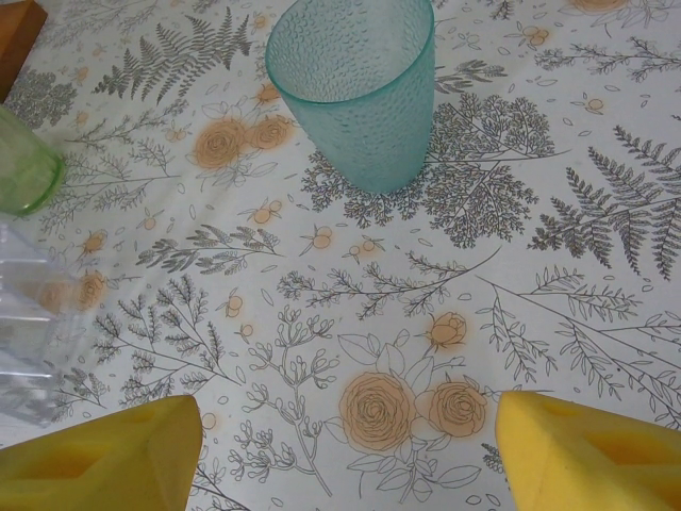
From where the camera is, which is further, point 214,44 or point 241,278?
point 214,44

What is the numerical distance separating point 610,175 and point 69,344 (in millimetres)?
356

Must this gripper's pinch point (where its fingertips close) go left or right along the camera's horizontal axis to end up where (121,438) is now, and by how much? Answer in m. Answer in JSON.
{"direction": "left", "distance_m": 0.039}

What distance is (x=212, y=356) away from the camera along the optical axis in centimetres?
25.1

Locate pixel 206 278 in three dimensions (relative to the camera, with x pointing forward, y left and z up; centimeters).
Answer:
(27.2, 9.0, -1.5)

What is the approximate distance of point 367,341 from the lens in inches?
9.06

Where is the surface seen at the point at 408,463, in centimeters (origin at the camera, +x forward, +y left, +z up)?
(20.3, -3.2, -10.3)

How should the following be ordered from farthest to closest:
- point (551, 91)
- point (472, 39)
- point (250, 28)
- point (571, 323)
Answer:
point (250, 28), point (472, 39), point (551, 91), point (571, 323)

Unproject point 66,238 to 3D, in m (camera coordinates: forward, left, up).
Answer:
(0.318, 0.214, 0.012)

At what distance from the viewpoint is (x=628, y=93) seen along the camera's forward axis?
243mm

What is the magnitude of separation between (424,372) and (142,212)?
0.231 m

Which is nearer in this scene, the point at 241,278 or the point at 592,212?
the point at 592,212

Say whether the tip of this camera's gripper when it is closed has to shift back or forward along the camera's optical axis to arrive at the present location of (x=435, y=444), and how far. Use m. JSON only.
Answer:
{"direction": "forward", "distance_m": 0.110}

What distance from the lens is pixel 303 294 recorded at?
0.250 m

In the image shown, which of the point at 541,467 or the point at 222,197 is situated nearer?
the point at 541,467

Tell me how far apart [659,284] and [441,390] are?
120mm

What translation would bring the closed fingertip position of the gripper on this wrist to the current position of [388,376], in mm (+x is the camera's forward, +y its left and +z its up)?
(127, -23, -29)

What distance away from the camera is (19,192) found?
31.5cm

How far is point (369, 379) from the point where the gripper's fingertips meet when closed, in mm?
133

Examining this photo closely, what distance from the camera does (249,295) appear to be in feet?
0.850

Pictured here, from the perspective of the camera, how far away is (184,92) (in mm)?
343

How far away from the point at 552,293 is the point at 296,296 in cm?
14.2

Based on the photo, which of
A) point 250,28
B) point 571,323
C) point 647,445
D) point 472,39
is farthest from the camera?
point 250,28

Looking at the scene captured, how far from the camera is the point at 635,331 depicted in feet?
0.651

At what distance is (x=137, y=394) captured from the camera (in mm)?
254

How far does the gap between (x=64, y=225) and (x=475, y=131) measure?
31.4 cm

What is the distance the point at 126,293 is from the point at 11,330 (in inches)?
3.85
